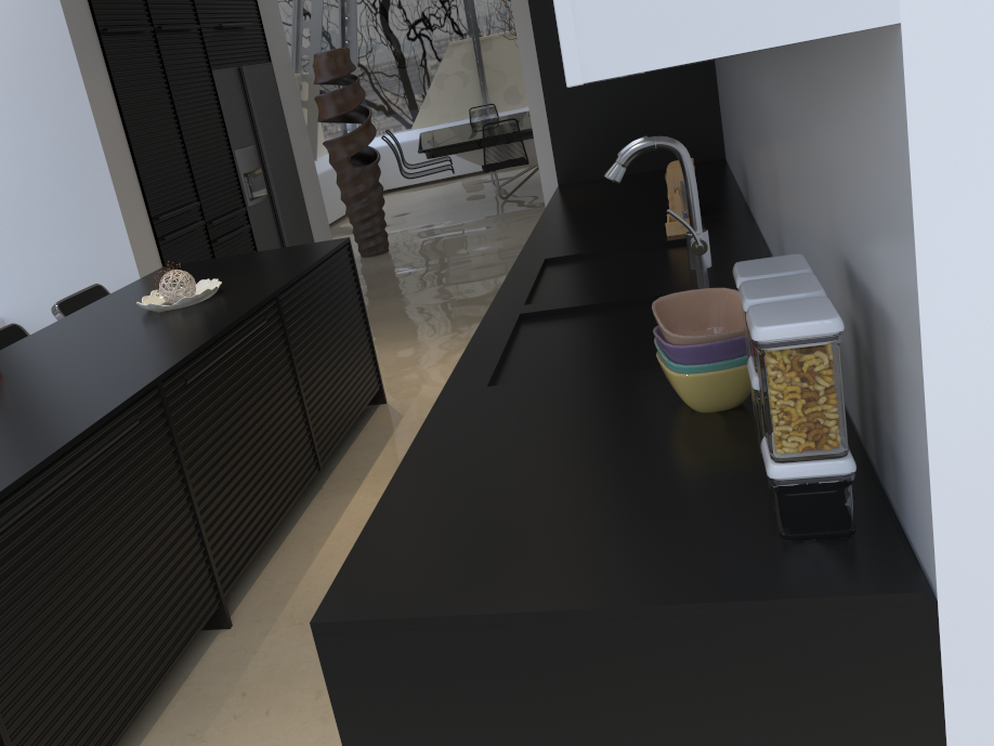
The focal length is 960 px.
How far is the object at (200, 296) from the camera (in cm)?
384.7
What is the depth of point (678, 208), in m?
3.26
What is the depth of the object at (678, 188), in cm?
353.1
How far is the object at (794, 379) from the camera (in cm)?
143.1
